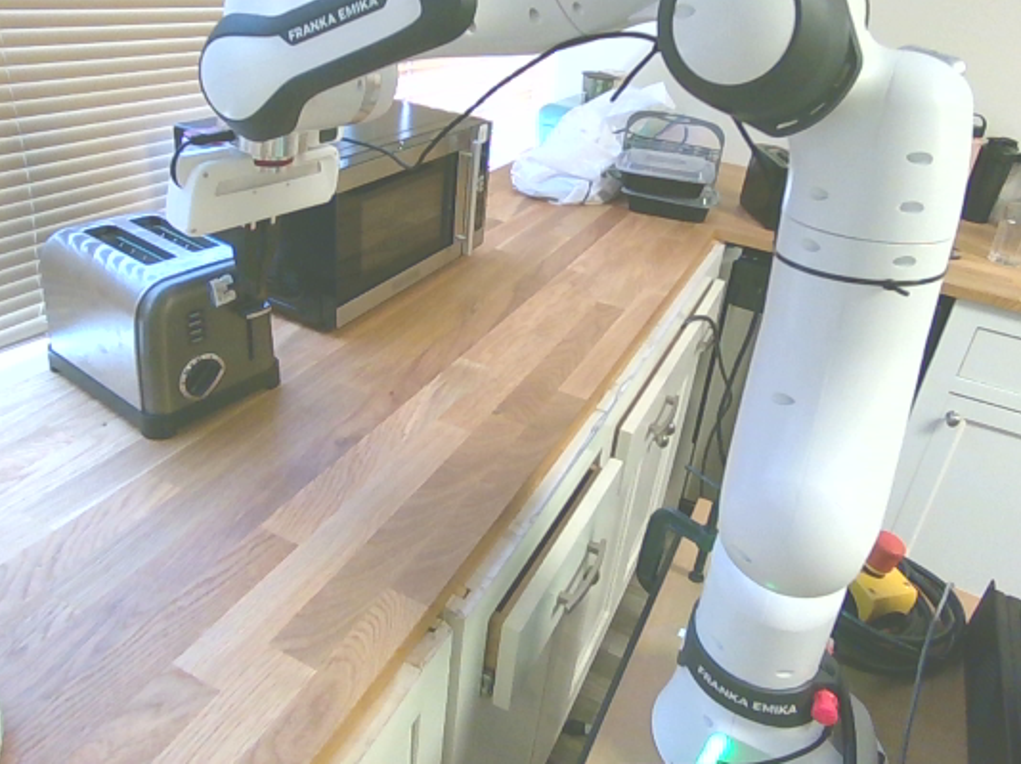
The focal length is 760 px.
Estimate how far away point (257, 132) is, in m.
0.614
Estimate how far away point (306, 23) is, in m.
0.559
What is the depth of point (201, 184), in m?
0.710
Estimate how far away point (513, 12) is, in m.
0.531
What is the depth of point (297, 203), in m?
0.831
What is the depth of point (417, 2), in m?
0.525
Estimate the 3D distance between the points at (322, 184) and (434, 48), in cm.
35.0
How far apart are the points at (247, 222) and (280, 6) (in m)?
0.224
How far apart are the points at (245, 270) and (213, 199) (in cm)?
11.9
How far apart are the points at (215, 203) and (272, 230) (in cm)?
9.7
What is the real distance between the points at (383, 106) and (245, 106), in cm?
14.2
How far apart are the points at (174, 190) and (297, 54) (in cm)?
22.9
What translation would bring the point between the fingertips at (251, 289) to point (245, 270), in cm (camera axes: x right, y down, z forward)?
0.3, -2.0, -2.4
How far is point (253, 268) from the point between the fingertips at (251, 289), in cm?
3.8
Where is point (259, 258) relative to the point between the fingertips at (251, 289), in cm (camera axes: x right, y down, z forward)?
1.8, -3.3, -2.7
